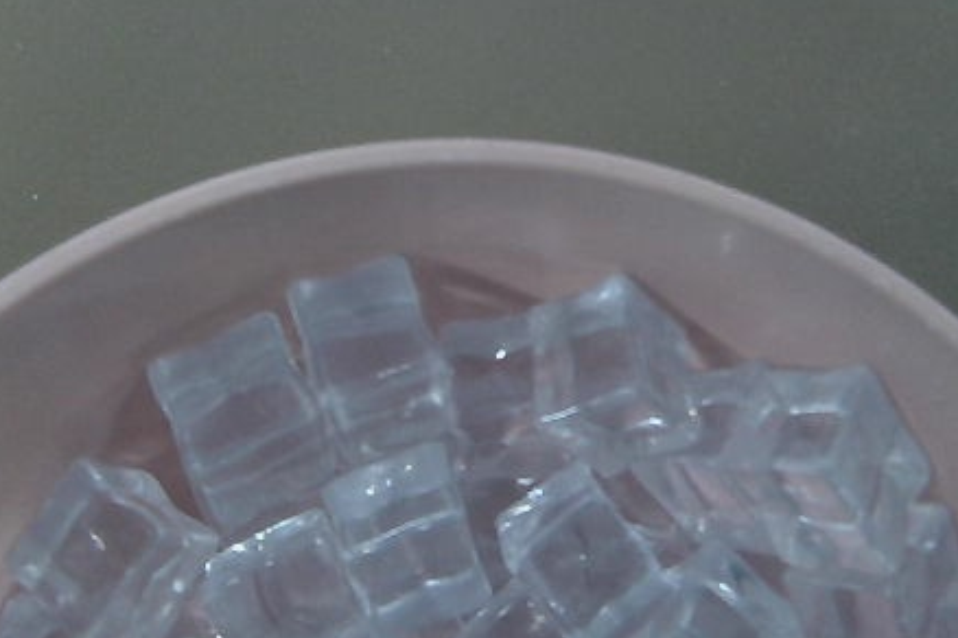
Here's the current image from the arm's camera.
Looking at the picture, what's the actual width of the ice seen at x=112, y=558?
approximately 2.7 centimeters
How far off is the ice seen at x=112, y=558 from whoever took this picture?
approximately 16.2 centimeters
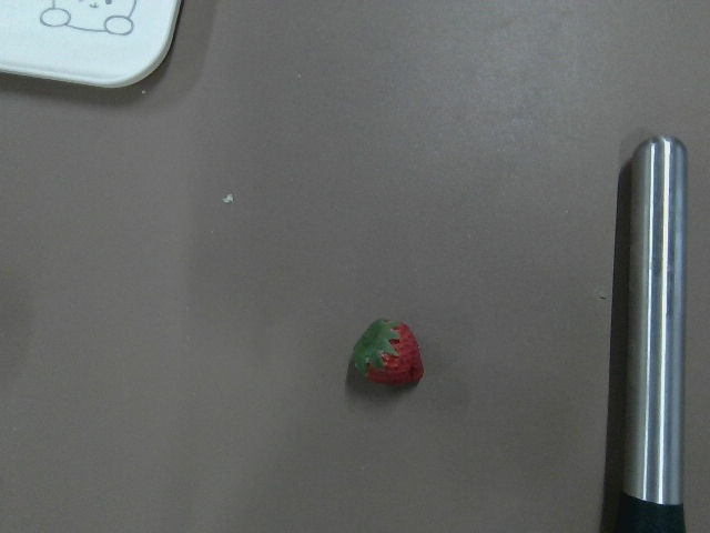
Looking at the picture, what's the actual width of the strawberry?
approximately 3.1 centimeters
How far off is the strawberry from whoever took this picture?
approximately 23.8 centimeters
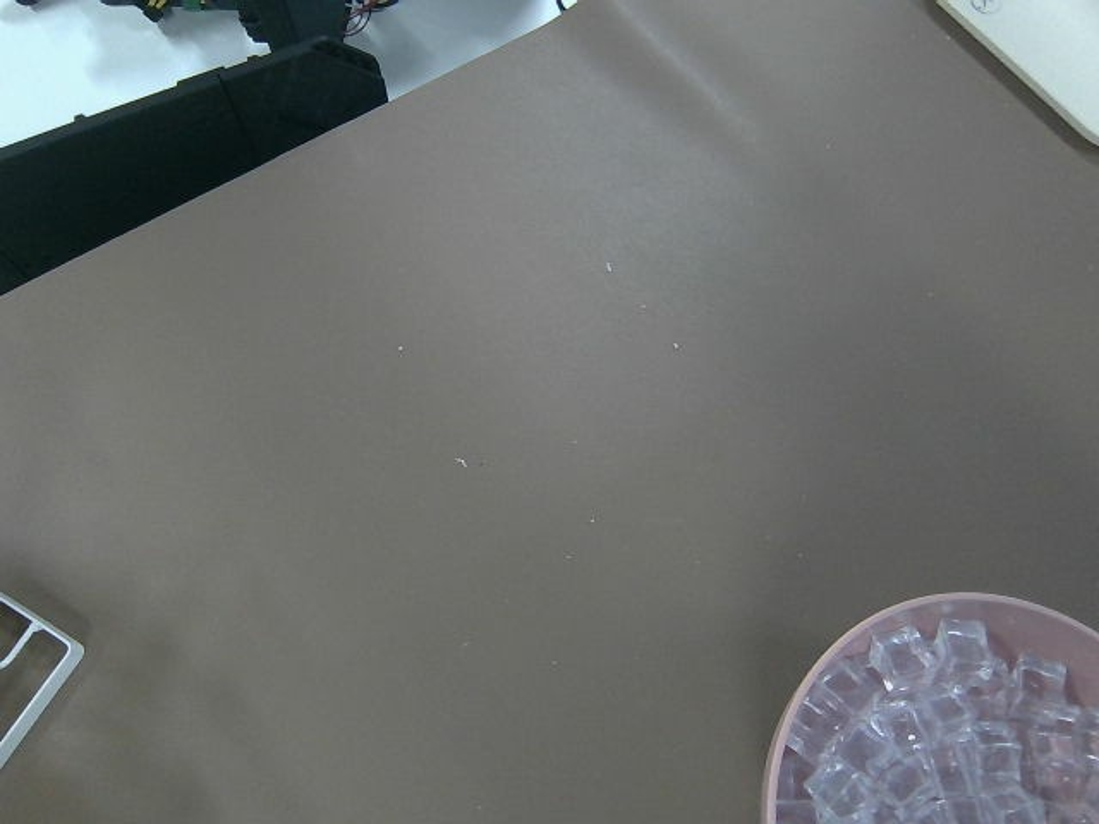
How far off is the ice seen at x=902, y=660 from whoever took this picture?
approximately 37.6 centimeters
